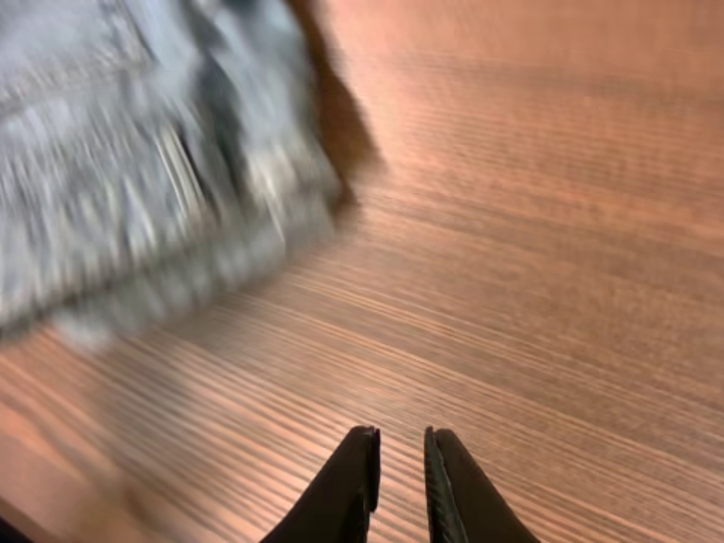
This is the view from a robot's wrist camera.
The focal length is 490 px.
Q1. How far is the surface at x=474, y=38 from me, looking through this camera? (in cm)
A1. approx. 21.2 centimetres

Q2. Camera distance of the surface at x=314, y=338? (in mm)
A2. approx. 268 millimetres

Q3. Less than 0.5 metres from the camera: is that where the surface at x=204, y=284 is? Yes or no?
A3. yes

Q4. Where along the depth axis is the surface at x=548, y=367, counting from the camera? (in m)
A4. approx. 0.209 metres

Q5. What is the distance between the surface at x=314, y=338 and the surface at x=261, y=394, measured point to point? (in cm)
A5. approx. 5.2 centimetres

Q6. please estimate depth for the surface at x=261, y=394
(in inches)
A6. approx. 11.4 inches

